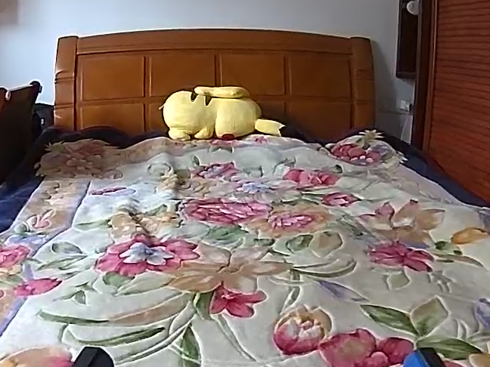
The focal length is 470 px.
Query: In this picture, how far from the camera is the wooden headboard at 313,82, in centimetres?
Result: 190.4 centimetres
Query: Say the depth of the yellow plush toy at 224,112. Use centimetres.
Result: 167.6 centimetres
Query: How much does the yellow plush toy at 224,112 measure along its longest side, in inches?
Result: 14.3 inches
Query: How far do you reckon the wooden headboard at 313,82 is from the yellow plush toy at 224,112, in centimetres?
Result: 47.2 centimetres
